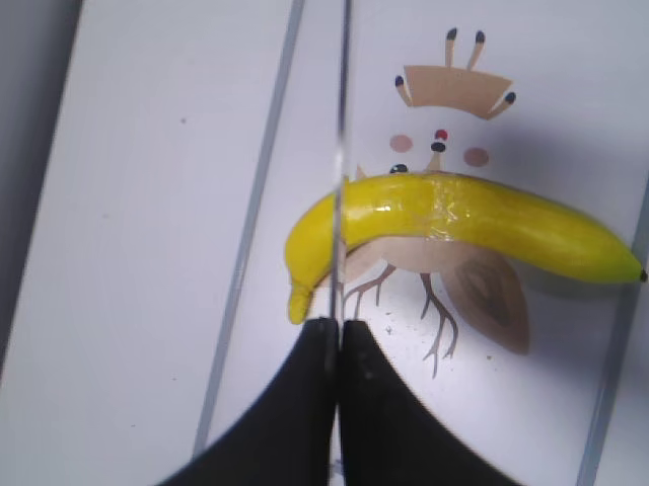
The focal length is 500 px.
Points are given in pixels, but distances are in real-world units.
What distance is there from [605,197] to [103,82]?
308mm

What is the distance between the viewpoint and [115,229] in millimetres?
335

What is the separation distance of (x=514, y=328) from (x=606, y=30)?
0.504 feet

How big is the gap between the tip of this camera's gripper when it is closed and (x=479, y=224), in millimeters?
153

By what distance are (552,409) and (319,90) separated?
0.209 metres

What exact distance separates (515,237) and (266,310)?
147mm

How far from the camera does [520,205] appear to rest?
9.67 inches

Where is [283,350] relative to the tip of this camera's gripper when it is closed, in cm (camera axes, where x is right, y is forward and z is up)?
(-2.9, 17.5, -4.0)

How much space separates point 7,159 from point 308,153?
0.773ft

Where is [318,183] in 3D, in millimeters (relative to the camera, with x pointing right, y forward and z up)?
(-5, 287, 26)

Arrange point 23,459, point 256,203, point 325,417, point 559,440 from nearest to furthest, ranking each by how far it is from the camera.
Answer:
1. point 325,417
2. point 559,440
3. point 256,203
4. point 23,459

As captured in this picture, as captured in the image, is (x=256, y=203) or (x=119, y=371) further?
(x=119, y=371)

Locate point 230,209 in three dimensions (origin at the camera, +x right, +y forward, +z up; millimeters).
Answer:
(-60, 306, 12)

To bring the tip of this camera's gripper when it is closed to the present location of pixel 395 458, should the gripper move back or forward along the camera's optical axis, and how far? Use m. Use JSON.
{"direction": "back", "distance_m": 0.053}

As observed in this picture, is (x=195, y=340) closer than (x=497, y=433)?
No

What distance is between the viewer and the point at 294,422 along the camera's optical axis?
76mm

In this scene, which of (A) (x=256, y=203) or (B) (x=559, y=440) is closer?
(B) (x=559, y=440)

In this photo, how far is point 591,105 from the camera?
0.805ft

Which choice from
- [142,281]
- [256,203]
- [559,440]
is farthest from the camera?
[142,281]

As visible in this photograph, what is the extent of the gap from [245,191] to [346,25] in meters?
0.112

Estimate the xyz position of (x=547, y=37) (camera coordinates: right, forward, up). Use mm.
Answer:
(109, 251, 95)

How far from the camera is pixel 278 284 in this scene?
0.975 feet

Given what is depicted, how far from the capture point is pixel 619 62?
0.243 metres

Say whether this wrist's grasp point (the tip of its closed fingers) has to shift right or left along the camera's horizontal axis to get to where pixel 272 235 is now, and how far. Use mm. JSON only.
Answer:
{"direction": "left", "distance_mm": 36}

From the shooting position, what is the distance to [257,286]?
30.0 centimetres

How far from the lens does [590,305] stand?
246 mm

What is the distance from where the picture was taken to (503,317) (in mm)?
258
